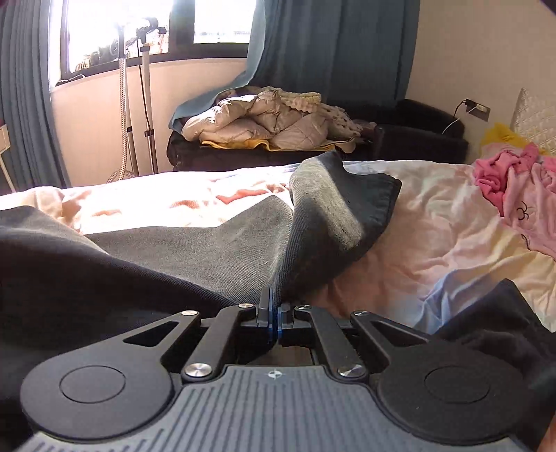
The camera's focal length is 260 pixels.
The camera sees the bed sheet @ (434, 223) at a depth of 43.3 centimeters.
The spot at pixel (352, 166) is at a depth of 52.9 centimeters.
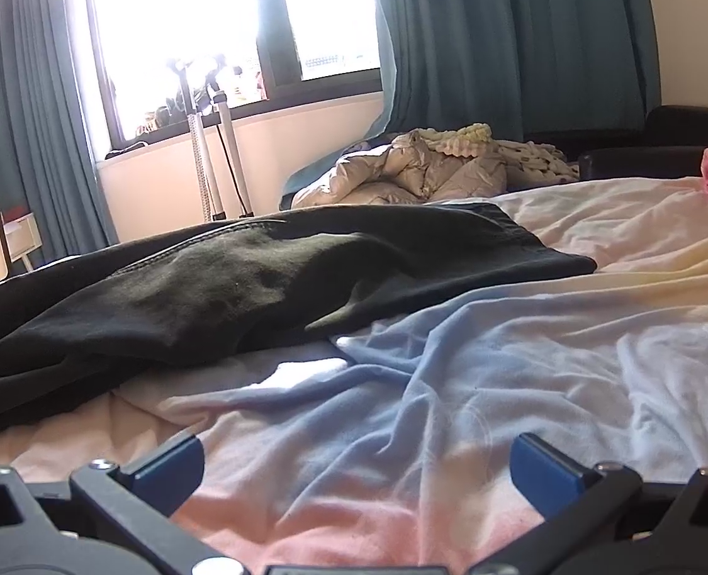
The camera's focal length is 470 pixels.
The camera sees the black garment @ (216, 292) at a depth of 37.6 centimeters.
The bed @ (588, 361) is at a depth of 30.1 centimeters.
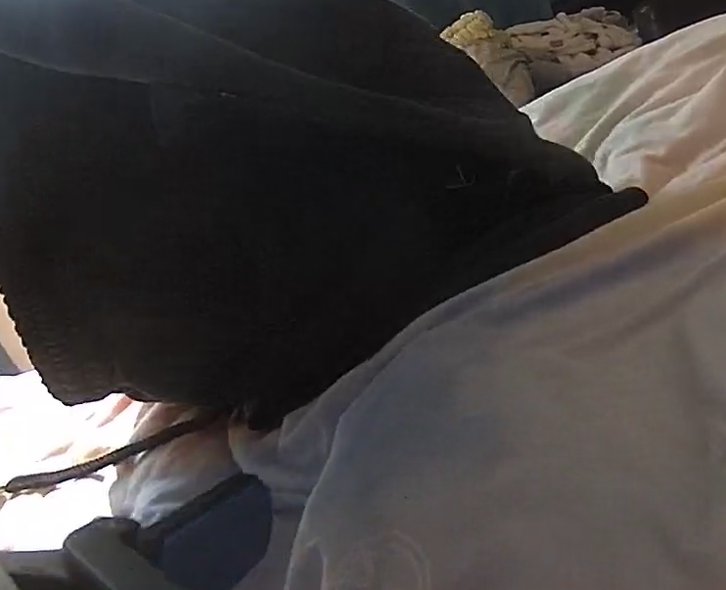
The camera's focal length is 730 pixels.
The camera sees the spot at pixel (54, 505) at a depth of 43.2 centimeters.
The spot at pixel (473, 224) is at a depth of 43.8 centimeters.
